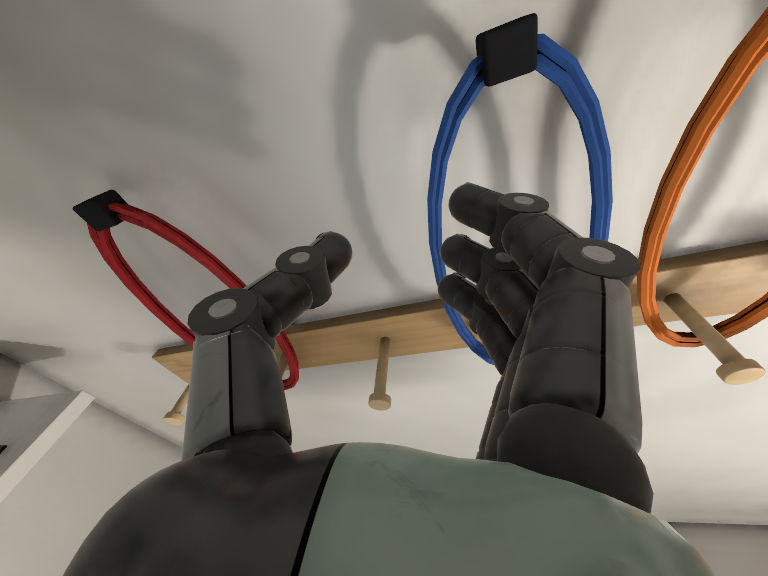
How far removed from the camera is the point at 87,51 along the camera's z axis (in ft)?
0.61

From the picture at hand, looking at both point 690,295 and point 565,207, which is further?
point 690,295

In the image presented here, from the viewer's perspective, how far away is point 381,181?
22.4cm

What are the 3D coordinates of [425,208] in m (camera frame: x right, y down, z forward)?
(0.034, -0.066, 0.235)

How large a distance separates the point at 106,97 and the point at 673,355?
1.911 ft

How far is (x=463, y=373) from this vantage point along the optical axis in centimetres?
38.6

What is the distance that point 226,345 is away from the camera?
7.9 centimetres

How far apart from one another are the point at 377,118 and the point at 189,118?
137 mm

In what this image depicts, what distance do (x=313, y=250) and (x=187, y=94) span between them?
177mm

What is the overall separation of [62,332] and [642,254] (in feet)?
2.23

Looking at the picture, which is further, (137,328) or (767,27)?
(137,328)

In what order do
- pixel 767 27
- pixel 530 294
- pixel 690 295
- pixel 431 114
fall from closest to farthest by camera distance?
pixel 530 294
pixel 767 27
pixel 431 114
pixel 690 295

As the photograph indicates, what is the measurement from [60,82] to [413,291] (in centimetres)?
31.1

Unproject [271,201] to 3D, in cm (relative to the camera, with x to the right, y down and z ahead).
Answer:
(-9.6, -7.4, 24.3)

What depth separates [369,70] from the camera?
0.585 feet

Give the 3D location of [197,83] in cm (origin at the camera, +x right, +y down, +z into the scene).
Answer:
(-12.5, -13.8, 19.1)

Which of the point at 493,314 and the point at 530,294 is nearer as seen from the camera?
the point at 530,294

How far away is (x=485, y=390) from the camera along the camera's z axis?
40.9cm

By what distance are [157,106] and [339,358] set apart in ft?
0.95

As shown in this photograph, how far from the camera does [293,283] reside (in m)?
0.10

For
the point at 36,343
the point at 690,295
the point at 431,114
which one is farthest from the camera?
the point at 36,343

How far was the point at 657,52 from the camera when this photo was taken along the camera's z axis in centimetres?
16.1

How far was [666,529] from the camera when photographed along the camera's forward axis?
3.1 cm
